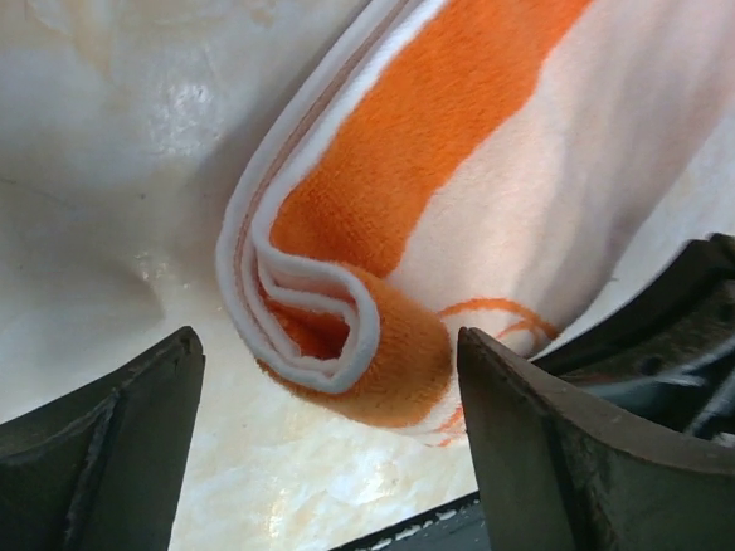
Of the two, point (651, 366) and point (120, 63), the farther is point (651, 366).
From point (58, 284) to the small roll at (346, 335) it is 2.9 in.
Measured from the camera, the small roll at (346, 335) is 5.5 in away.
Relative to the camera, point (261, 108) sits at a depth of 5.9 in.
The range from the camera to point (415, 487) is 11.3 in.
Measured point to point, point (261, 108) and point (415, 487) are 8.5 in apart.
Point (58, 284) is at a depth of 5.2 in.
The estimated depth of point (475, 418) from the camera is 5.3 in.
